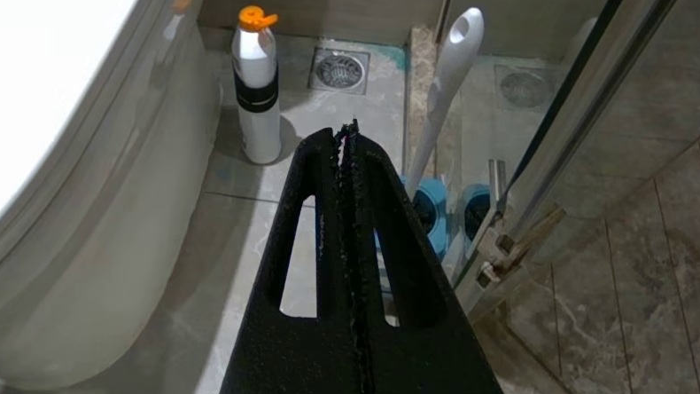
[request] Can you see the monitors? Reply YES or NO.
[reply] NO
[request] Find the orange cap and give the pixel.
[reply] (252, 19)
